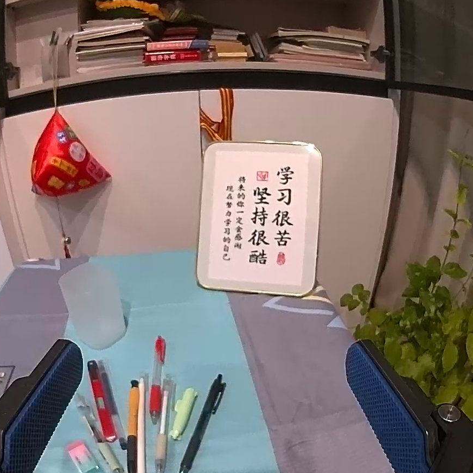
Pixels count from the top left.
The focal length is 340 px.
Question: real length of the frosted translucent cup?
Answer: 11.9cm

Question: What's the as-the-crow-flies distance from the slim white pen near [141, 435] to the short pale green highlighter near [183, 414]?
Answer: 5.1cm

Question: How far is the frosted translucent cup from me, looking through this camera?
Answer: 39.7cm

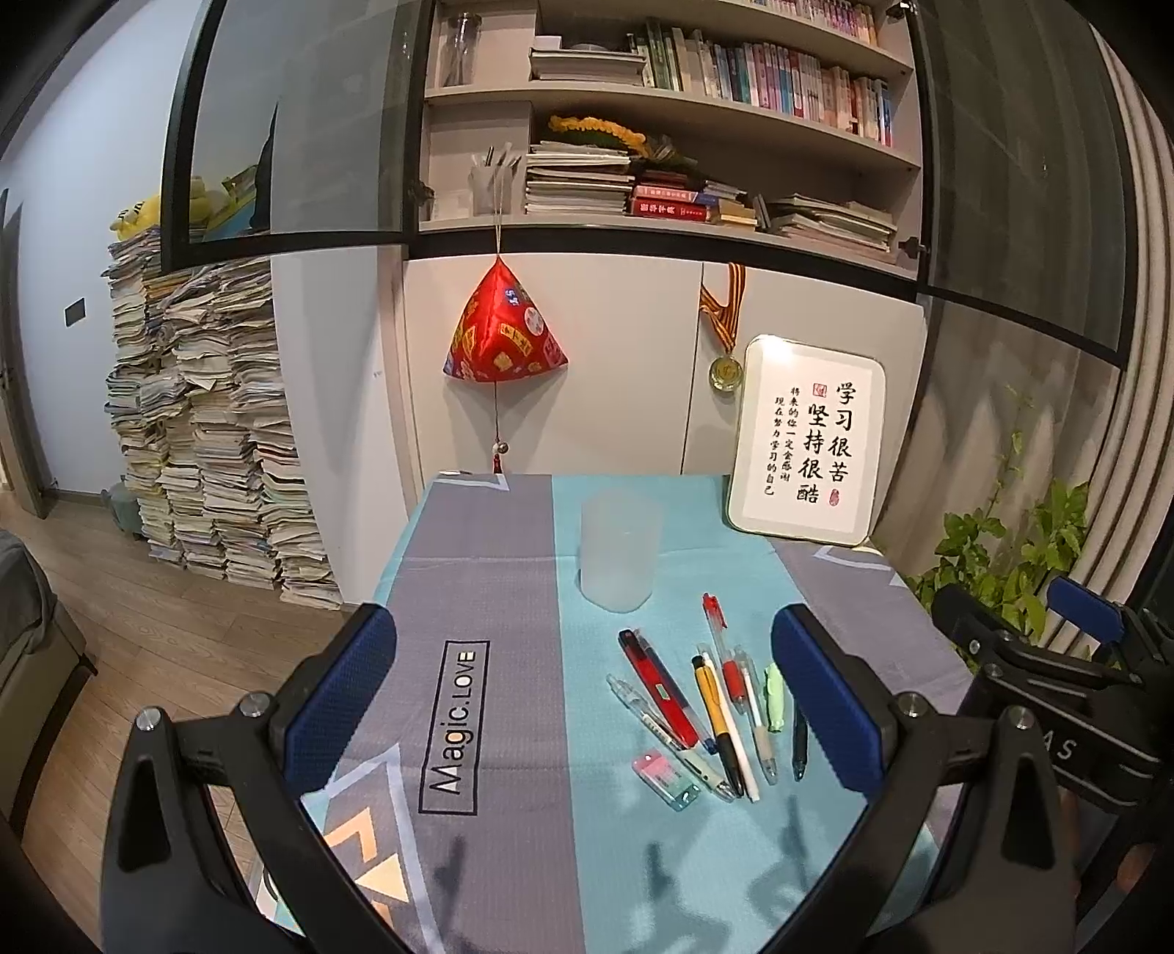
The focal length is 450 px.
Question: real length of the frosted plastic cup?
Answer: 11.9cm

Question: What's the as-the-crow-flies distance from the red pouch near [503, 331] to the framed calligraphy sign near [808, 441]?
Answer: 43.8cm

Question: How far is the red pouch from me, looking through this camera?
Answer: 61.5cm

